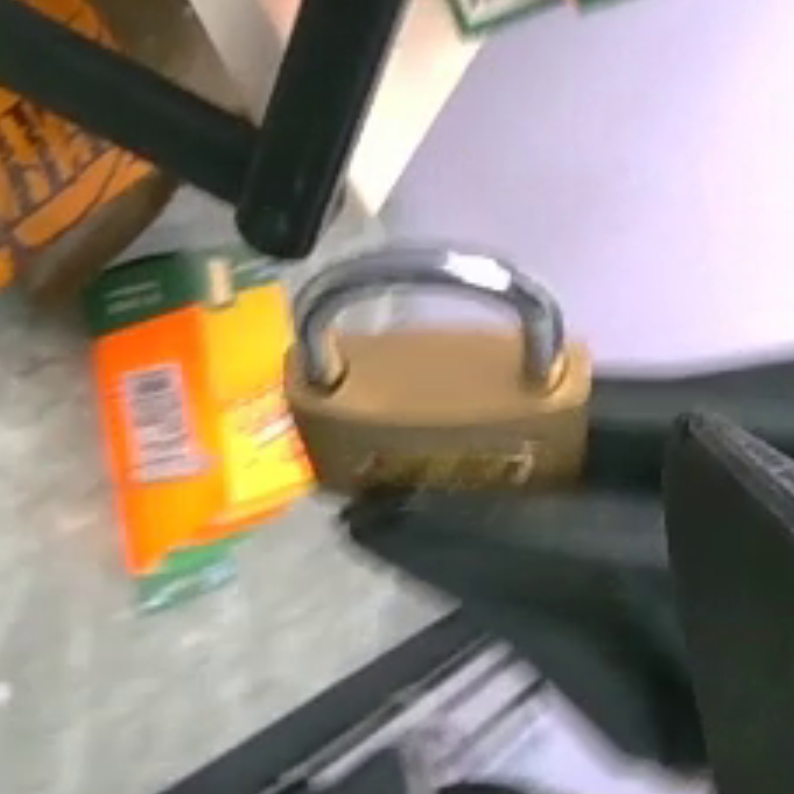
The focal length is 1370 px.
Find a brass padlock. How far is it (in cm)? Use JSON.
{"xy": [400, 407], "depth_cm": 16.6}
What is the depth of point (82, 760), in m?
0.583
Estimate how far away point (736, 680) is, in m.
0.121
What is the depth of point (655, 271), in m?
0.881
